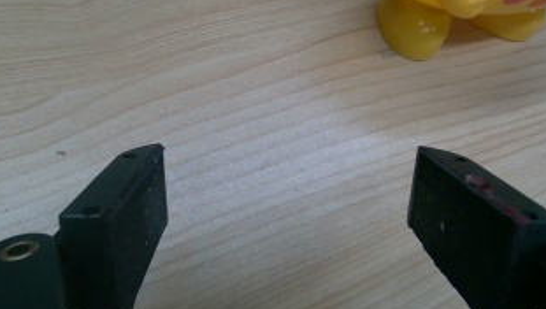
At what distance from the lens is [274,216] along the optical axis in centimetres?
13.2

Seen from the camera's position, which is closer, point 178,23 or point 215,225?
point 215,225

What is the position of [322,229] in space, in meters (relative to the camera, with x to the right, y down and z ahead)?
(0.017, 0.026, 0.133)

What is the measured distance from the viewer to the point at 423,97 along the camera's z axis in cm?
17.1

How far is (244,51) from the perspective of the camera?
16.6 centimetres

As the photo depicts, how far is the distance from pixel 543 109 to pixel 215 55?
151 mm

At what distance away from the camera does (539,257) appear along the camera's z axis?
7.0 cm

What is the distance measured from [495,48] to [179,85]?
0.158 meters

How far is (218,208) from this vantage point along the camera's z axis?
0.425 feet

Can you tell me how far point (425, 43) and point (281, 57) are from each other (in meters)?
0.066

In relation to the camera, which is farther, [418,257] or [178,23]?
[178,23]

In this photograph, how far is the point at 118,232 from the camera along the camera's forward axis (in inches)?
2.71

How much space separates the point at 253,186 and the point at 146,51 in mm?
74

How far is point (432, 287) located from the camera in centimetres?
13.0

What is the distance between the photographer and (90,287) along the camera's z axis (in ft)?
0.222

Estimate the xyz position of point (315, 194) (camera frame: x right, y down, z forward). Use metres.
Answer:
(0.015, 0.014, 0.139)

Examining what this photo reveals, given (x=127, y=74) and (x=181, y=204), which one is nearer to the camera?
(x=181, y=204)

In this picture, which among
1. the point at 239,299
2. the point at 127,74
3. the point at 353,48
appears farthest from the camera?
the point at 353,48

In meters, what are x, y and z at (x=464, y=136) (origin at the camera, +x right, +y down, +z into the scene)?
(0.080, -0.008, 0.165)

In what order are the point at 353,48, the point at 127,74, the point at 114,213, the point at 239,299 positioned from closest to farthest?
the point at 114,213
the point at 239,299
the point at 127,74
the point at 353,48

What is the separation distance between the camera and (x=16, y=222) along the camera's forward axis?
0.115 m

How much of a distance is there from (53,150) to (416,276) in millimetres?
132

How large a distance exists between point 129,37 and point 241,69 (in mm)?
50
